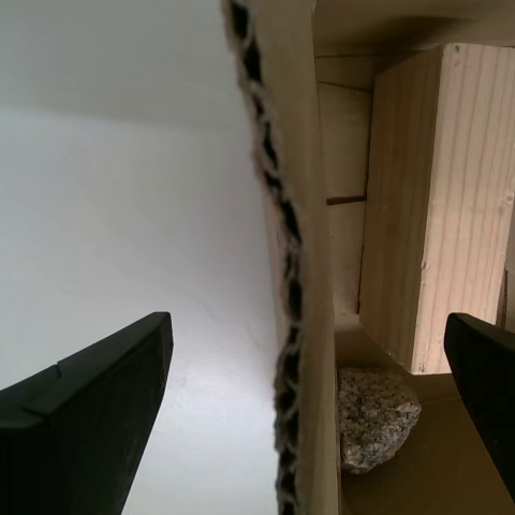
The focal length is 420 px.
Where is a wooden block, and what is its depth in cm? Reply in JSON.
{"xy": [451, 104], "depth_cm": 14.7}
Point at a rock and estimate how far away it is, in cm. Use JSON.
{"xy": [380, 408], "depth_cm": 19.6}
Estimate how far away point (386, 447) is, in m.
0.185
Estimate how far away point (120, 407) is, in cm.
7.7
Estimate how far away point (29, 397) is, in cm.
6.2
